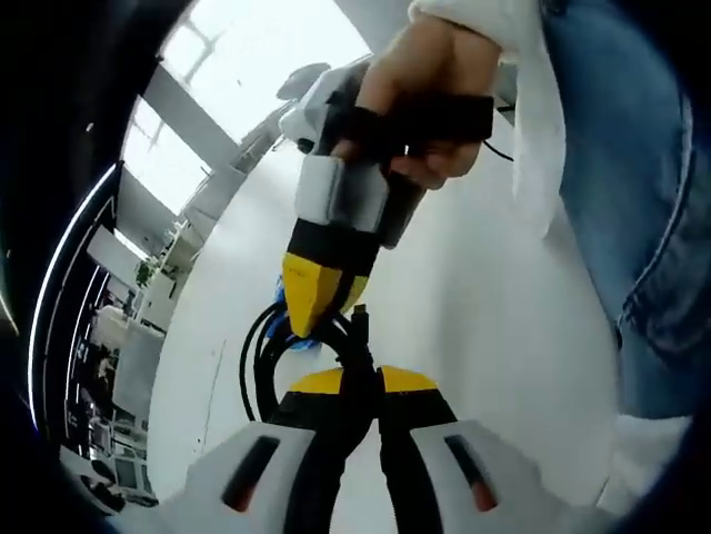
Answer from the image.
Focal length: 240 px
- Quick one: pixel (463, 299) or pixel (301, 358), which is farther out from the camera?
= pixel (301, 358)
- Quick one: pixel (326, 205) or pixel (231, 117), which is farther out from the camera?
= pixel (231, 117)
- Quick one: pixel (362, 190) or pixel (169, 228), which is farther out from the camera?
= pixel (169, 228)
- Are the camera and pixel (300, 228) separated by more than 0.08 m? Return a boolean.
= true
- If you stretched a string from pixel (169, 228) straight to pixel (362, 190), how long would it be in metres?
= 5.265
